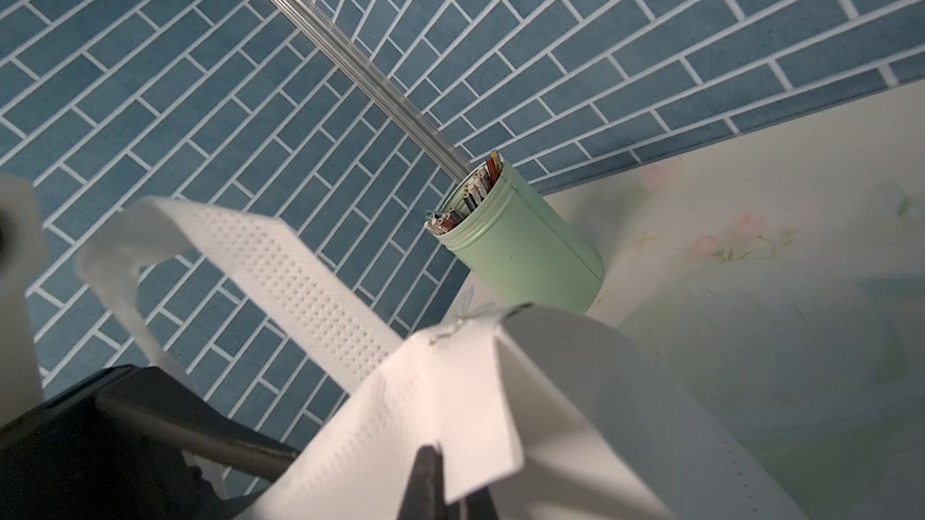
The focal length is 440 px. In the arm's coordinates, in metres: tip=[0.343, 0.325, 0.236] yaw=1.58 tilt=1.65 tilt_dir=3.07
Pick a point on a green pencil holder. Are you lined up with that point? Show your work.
Green pencil holder: pixel (516, 243)
Spot straight below the gripper: (437, 462)
Error right in the image ~ -0.012 m, ignoring height (the point only appears right of the landing spot because of the viewpoint)
Error up in the image ~ 0.325 m
Image right, in the arm's axes = (cos(yaw), sin(yaw)) = (cos(1.58), sin(1.58)) = (-0.009, 1.000)
Image up, in the arm's axes = (-sin(yaw), cos(yaw)) = (-1.000, -0.009)
Move = error right * image right + error up * image up = -0.012 * (-0.009, 1.000) + 0.325 * (-1.000, -0.009) = (-0.325, -0.015) m
Target = tip + move = (0.343, 0.325) + (-0.325, -0.015) = (0.018, 0.310) m
Distance to move = sqrt((-0.325)**2 + (-0.015)**2) = 0.325 m
Lined up (within 0.02 m)? 0.325 >= 0.02, so no
